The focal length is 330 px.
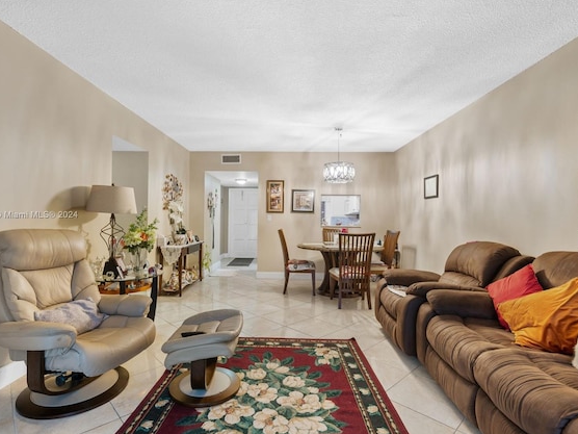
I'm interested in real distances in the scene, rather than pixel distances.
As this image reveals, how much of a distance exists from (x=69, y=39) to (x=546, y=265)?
12.6 feet

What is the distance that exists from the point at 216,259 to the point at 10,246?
574 cm

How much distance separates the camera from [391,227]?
6412 millimetres

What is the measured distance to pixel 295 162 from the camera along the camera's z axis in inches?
250

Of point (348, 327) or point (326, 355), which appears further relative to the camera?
point (348, 327)

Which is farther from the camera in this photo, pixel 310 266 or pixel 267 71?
pixel 310 266

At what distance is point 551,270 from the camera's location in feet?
7.55

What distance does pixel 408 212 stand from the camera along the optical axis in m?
5.71

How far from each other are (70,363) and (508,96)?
13.3 ft

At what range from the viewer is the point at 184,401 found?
2059mm

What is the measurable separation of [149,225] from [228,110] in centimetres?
184

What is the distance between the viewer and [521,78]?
116 inches

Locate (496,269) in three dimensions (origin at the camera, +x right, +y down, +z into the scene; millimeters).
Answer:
(1743, 437, 2827)

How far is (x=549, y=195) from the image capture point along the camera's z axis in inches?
104

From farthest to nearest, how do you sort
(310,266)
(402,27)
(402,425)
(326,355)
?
(310,266), (326,355), (402,27), (402,425)

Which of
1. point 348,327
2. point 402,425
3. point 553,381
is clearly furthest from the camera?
point 348,327

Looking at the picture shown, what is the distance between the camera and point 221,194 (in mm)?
8998

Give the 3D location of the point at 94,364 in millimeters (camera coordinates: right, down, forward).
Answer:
(-1136, 859, 1871)

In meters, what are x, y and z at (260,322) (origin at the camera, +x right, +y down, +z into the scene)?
(-0.33, 1.19, 3.70)

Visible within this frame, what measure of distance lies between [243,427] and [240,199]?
25.3 ft

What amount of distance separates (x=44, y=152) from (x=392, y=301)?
328cm

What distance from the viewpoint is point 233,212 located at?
9.31m
